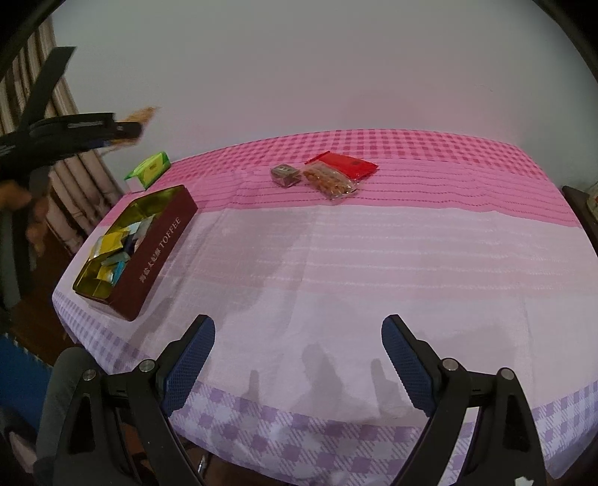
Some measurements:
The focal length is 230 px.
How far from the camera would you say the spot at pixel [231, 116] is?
Approximately 0.509 m.

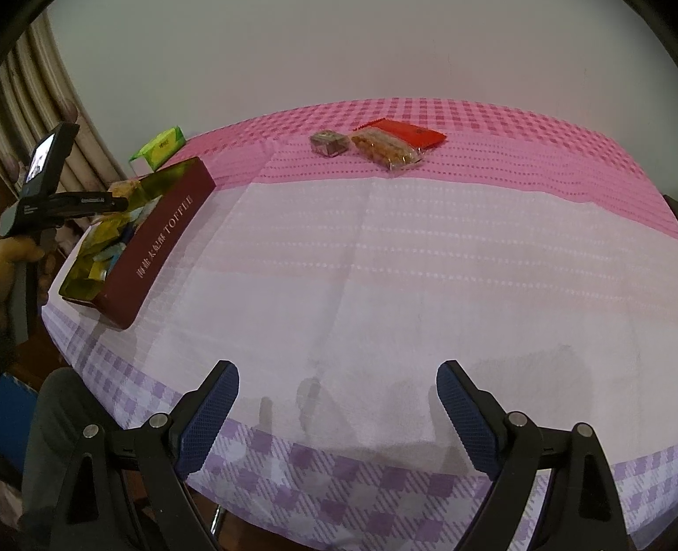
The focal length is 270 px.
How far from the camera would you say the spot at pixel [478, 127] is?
Approximately 0.305 m.

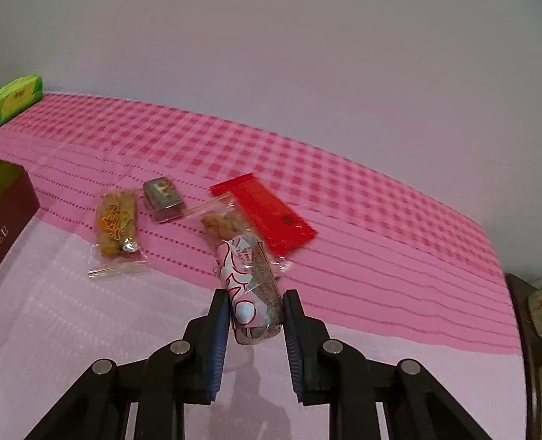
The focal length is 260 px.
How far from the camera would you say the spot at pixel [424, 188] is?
Approximately 0.420 m.

